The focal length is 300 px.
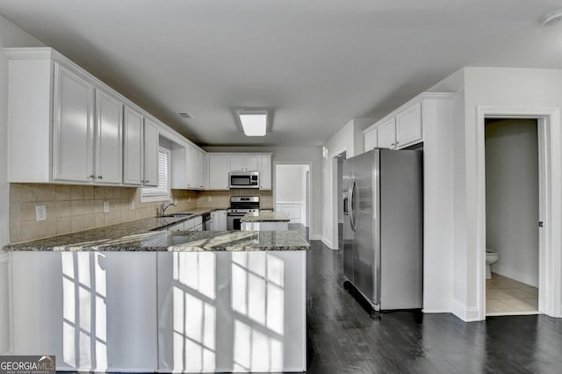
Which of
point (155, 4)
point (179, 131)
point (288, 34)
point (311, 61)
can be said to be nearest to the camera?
point (155, 4)

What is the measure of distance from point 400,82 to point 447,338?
2.55 meters

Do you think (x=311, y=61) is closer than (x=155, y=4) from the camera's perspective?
No

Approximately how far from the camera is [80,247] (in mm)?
1979

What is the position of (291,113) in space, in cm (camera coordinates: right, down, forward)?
(17, -111, 446)

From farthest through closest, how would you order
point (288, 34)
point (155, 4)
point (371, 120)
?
point (371, 120), point (288, 34), point (155, 4)

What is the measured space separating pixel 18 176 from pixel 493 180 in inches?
218

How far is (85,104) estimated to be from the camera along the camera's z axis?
2332mm

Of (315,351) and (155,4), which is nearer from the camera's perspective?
(155,4)

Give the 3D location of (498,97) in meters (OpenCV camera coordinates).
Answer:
(2.18, -0.90, 2.96)

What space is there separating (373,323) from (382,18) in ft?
8.45

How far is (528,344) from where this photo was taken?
2.40 metres

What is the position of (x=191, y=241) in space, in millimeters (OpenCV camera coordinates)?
(-647, 398, 2145)

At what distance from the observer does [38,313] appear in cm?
202

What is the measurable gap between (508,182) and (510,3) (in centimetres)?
309

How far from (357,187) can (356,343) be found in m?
1.74

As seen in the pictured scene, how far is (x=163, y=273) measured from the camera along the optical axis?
204cm

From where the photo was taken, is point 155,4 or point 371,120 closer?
point 155,4

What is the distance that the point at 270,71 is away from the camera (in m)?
2.94

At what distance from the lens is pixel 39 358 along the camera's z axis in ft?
6.61

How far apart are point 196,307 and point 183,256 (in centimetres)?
36

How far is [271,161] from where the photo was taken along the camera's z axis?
7.29 meters

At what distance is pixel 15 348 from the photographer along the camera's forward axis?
2.00 m
